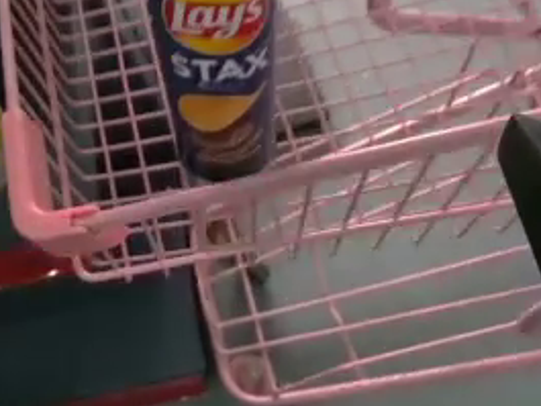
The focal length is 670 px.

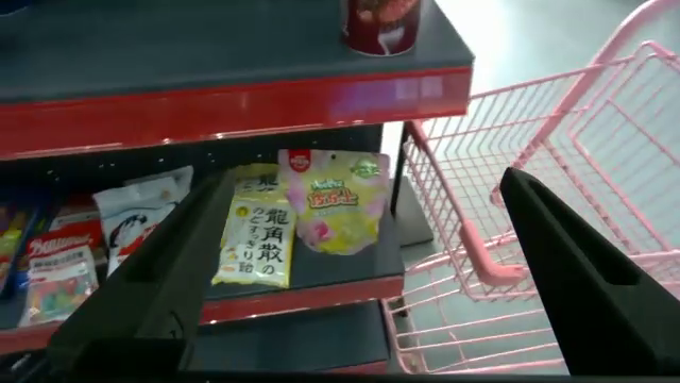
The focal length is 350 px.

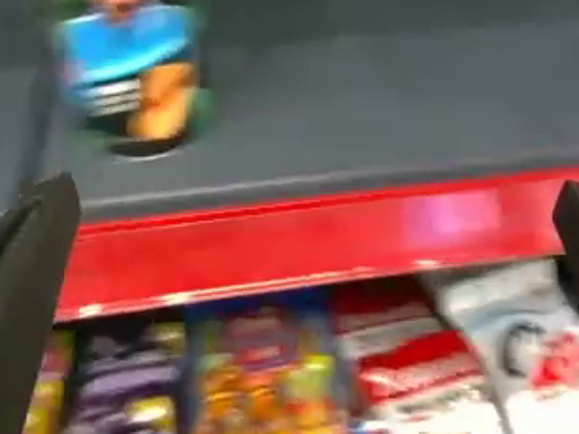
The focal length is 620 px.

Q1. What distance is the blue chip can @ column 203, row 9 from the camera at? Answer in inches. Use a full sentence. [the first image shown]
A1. The blue chip can @ column 203, row 9 has a depth from the camera of 11in.

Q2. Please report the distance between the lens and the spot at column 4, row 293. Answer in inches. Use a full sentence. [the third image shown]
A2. The spot at column 4, row 293 is at a depth of 4in.

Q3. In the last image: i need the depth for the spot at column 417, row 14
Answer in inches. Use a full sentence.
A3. The spot at column 417, row 14 appears at a camera distance of 16in.

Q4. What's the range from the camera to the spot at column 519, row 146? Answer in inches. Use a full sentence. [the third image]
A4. As far as I can tell, the spot at column 519, row 146 is 11in from the camera.

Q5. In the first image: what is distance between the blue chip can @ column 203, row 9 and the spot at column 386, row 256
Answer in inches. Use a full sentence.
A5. Between the blue chip can @ column 203, row 9 and the spot at column 386, row 256, the distance is 32in.

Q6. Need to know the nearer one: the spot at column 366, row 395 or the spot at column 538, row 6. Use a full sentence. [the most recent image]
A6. Depth-wise, of the spot at column 366, row 395 and the spot at column 538, row 6, the nearer is the spot at column 538, row 6.

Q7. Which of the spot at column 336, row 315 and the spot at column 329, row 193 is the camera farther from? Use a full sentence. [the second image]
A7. As for the spot at column 336, row 315 and the spot at column 329, row 193, the farther away is the spot at column 336, row 315.

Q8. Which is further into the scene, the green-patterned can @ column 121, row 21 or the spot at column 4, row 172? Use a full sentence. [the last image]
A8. Between the green-patterned can @ column 121, row 21 and the spot at column 4, row 172, the object deeper in the scene is the spot at column 4, row 172.

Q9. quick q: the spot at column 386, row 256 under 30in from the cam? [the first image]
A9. no

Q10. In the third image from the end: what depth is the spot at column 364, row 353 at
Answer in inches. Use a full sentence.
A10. The distance between the lens and the spot at column 364, row 353 is 38in.

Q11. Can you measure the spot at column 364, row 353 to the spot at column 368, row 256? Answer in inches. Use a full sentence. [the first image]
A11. Going straight from the spot at column 364, row 353 to the spot at column 368, row 256 covers 6in.

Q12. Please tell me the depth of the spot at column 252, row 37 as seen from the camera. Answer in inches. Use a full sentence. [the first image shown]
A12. Measured from the camera, the spot at column 252, row 37 is 12in away.

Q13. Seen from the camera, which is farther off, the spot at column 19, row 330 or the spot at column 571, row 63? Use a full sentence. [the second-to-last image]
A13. Comparing the spot at column 19, row 330 with the spot at column 571, row 63, the object at greater depth is the spot at column 571, row 63.

